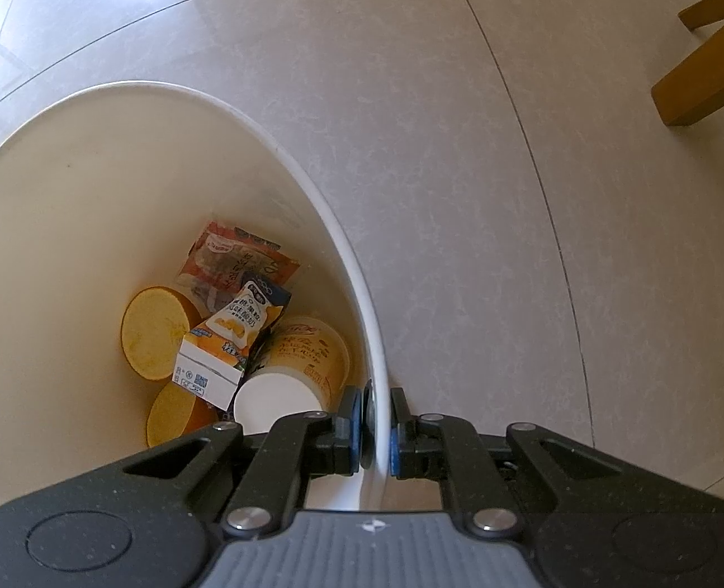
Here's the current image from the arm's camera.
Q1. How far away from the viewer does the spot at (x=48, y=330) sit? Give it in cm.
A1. I'd say 19.0 cm.

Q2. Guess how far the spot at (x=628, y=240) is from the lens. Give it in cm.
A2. Depth: 35.3 cm.

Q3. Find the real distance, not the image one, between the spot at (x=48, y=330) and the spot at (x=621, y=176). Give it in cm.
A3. Roughly 50.3 cm in a straight line.

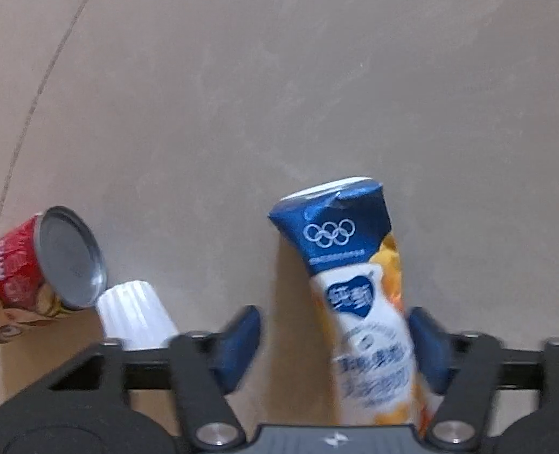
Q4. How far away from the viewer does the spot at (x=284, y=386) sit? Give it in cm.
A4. I'd say 17.5 cm.

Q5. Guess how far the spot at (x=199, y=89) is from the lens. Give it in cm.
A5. Depth: 19.4 cm.

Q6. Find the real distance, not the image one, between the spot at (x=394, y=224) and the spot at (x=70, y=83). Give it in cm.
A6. Roughly 20.0 cm in a straight line.

